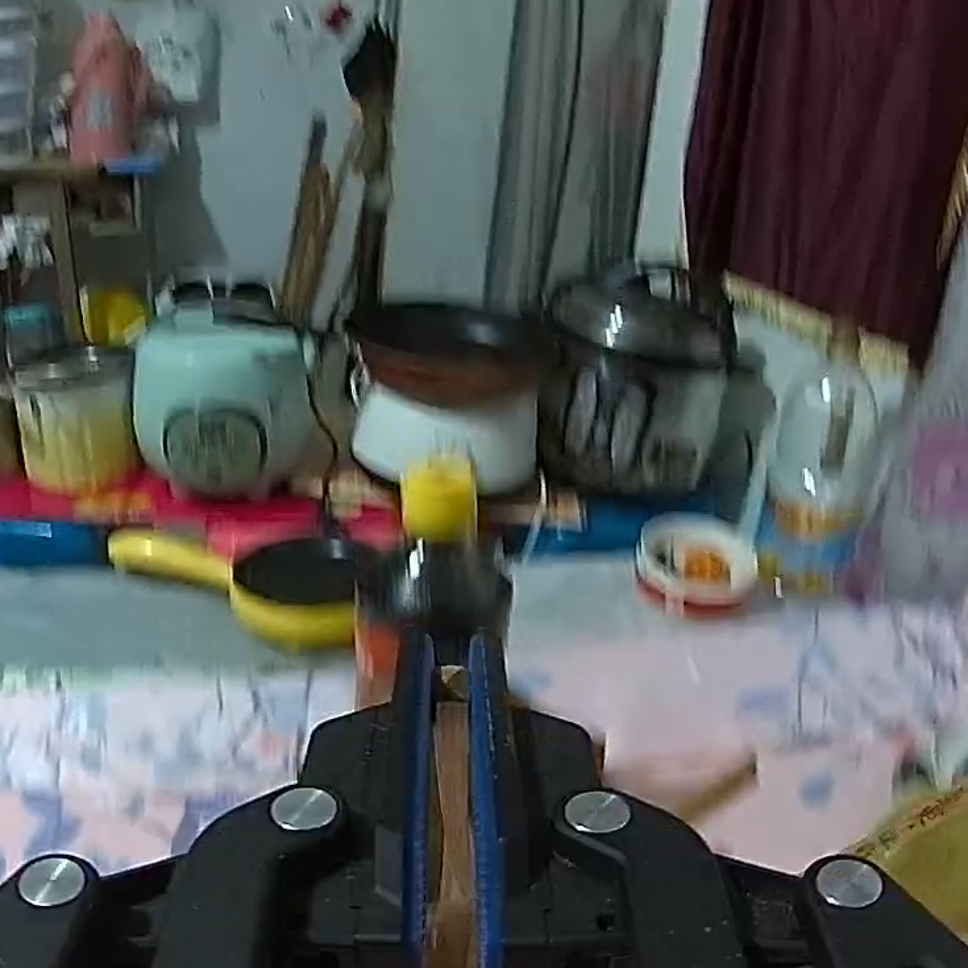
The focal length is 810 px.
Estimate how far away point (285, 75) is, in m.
2.13
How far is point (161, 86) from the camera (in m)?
1.95
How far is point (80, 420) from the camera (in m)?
0.88
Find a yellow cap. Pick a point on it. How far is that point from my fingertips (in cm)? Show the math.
Where the fingertips would meet: pixel (449, 660), depth ≈ 13.1 cm
Yellow cap: pixel (436, 527), depth ≈ 36.2 cm
Forward = object depth − fingertip depth = 36.2 − 13.1 = 23.1 cm
Right of the fingertips ≈ -0.6 cm
Down from the fingertips ≈ 0.0 cm
Total distance = √(forward² + right² + down²) = √(23.1² + (-0.6)² + 0.0²) = 23.1 cm
